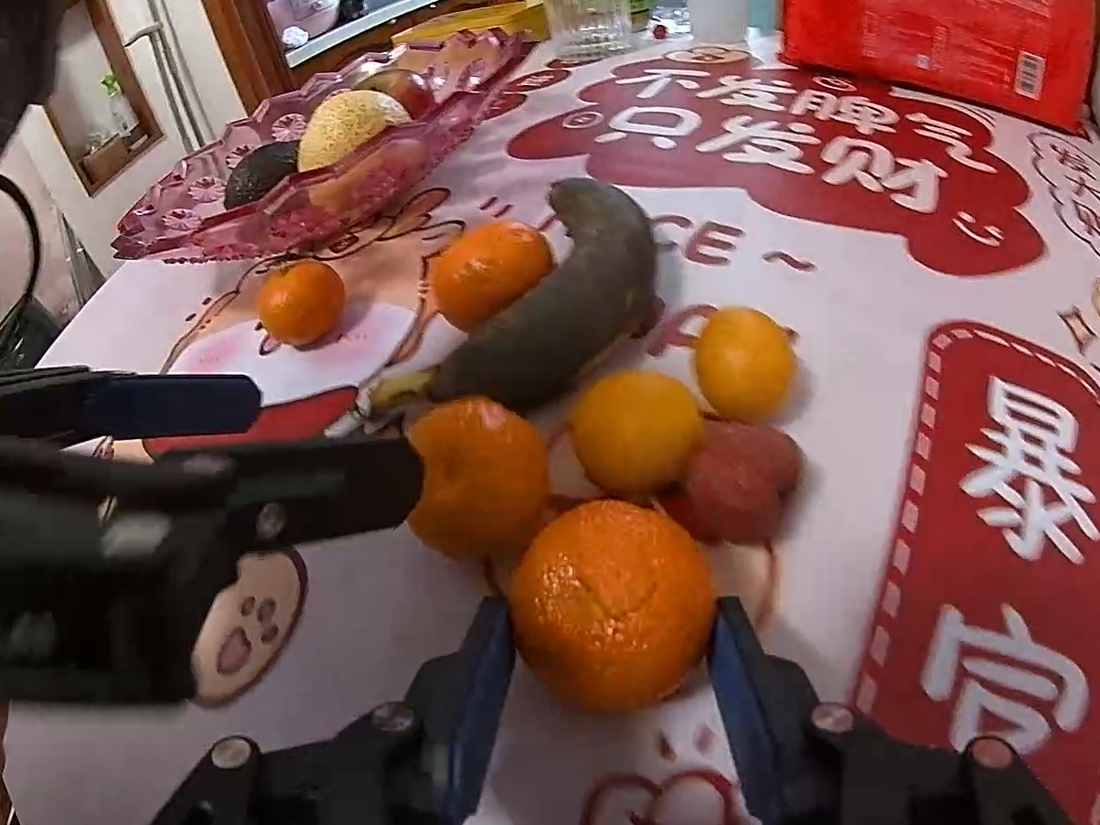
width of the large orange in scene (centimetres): 4.3
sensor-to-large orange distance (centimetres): 10.2
